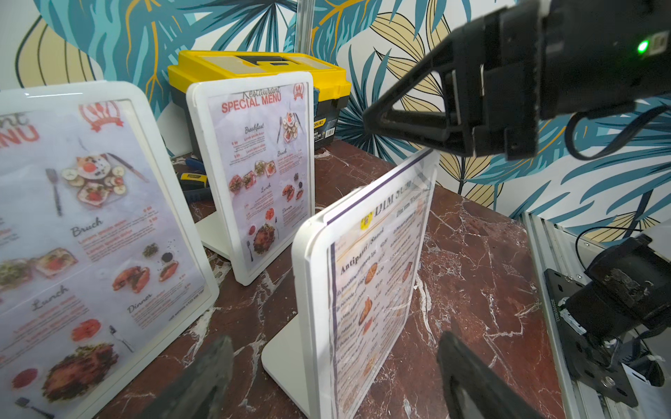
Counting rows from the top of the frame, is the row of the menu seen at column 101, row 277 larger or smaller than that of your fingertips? smaller
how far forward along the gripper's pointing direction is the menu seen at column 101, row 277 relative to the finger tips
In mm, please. 75 millimetres
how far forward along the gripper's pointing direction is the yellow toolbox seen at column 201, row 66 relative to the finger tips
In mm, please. 351 millimetres
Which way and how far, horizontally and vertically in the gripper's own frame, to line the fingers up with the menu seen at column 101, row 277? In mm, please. 178 millimetres to the left, 36 millimetres down
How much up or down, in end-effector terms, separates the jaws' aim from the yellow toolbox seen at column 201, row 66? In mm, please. 109 millimetres up
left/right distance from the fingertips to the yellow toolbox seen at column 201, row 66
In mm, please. 204 millimetres to the left
